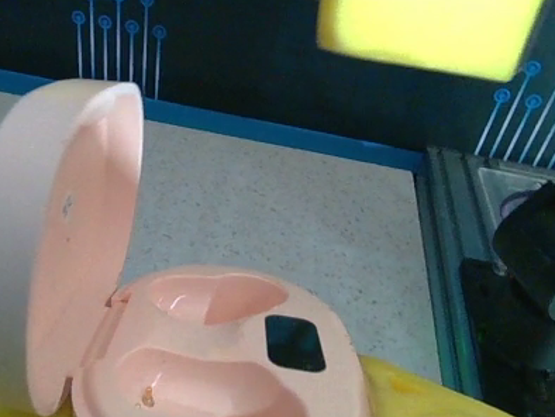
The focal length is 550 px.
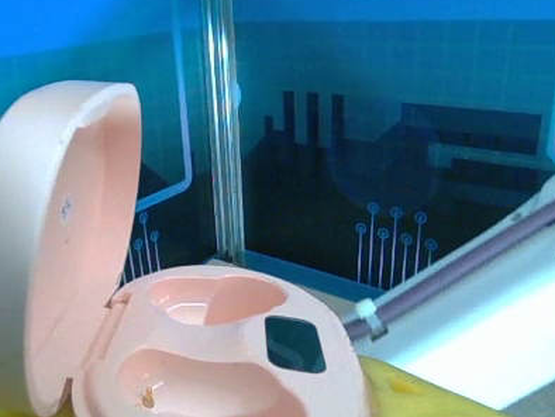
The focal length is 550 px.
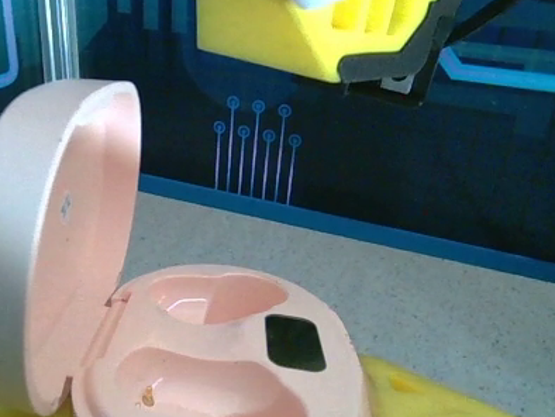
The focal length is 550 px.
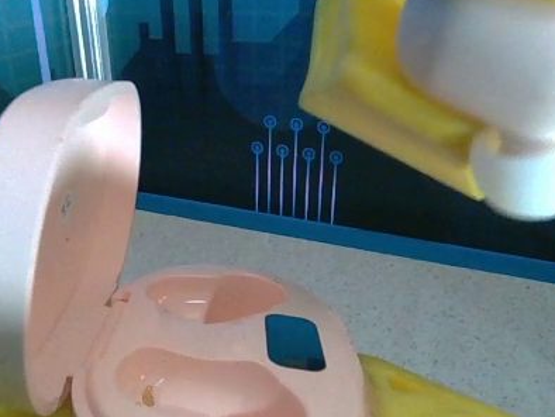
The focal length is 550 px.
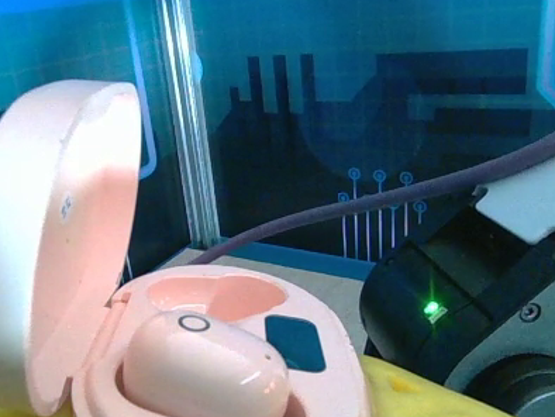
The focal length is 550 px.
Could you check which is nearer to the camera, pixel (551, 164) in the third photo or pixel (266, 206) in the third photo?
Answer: pixel (551, 164) in the third photo
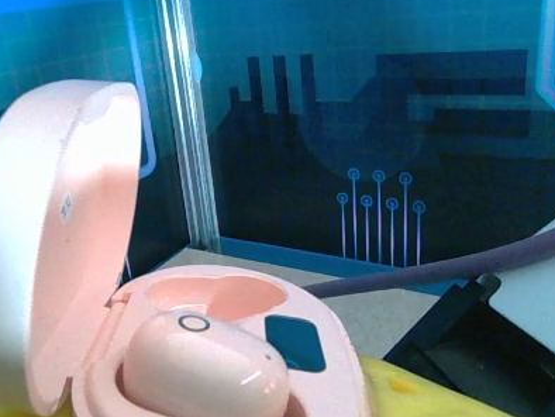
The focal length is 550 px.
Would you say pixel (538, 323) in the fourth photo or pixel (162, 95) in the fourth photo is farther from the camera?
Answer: pixel (162, 95) in the fourth photo
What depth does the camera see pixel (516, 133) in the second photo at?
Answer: 71.3 cm
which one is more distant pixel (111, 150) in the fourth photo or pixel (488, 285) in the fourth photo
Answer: pixel (488, 285) in the fourth photo
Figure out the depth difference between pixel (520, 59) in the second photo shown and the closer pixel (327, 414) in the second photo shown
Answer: 61.6 cm
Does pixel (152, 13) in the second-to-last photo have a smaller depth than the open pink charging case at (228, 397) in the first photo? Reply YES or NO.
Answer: NO
